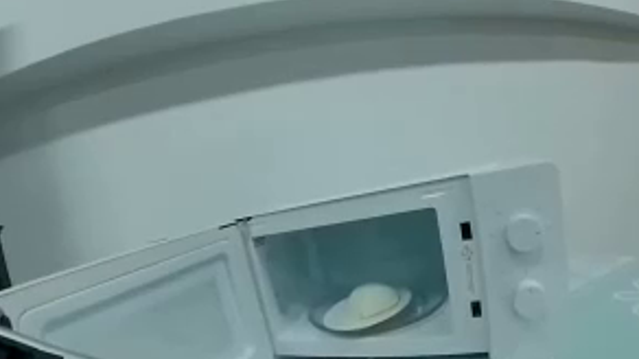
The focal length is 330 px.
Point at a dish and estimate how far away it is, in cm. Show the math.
Location: (368, 307)
Edges: (326, 327), (402, 289)
Span in the image = √((402 − 326)² + (327 − 289)²) = 85 px
Physical span ≈ 14.1 cm
Distance = focal length × physical span / span in the image = 330 × 14.1 / 85 = 54.7 cm
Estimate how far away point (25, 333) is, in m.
0.234
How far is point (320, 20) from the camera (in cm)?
85.4
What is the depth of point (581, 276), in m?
0.555
